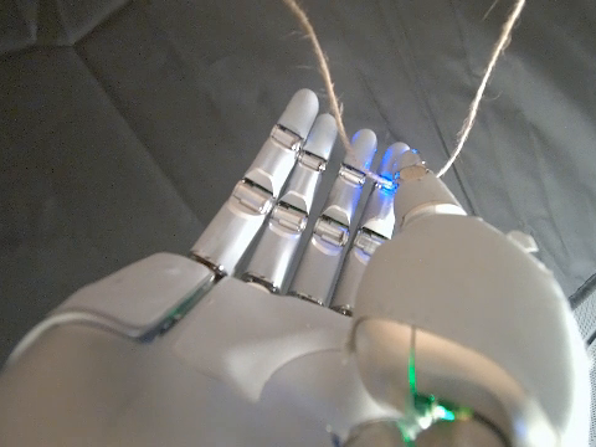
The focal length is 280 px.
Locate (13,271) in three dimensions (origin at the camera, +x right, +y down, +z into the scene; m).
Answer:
(-0.320, 0.051, 0.340)

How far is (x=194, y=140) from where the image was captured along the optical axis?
368 mm

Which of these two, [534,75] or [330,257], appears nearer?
[330,257]

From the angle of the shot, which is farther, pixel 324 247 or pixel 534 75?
pixel 534 75

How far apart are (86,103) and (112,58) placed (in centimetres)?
5.6

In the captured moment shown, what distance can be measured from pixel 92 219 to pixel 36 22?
0.197 m

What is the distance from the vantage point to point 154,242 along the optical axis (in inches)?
14.52

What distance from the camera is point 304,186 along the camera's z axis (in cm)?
12.1

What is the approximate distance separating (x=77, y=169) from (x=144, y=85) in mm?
120

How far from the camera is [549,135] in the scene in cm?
50.1

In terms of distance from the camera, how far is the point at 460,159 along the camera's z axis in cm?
45.3

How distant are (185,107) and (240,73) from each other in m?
0.080

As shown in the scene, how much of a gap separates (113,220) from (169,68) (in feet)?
0.601

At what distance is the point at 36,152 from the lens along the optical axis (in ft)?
1.102

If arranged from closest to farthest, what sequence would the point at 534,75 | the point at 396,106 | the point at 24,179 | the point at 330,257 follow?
the point at 330,257
the point at 24,179
the point at 396,106
the point at 534,75

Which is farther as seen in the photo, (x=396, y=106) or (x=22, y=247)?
(x=396, y=106)

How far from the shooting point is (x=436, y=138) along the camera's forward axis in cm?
44.0

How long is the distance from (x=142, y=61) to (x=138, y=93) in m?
0.035

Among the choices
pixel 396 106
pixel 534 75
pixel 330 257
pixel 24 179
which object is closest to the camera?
pixel 330 257

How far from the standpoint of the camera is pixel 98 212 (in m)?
0.353

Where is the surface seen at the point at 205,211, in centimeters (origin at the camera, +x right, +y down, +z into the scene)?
(-12.0, -1.4, 37.8)

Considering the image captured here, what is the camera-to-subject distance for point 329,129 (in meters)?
0.133

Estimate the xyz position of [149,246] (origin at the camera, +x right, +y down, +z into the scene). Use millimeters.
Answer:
(-186, 28, 368)
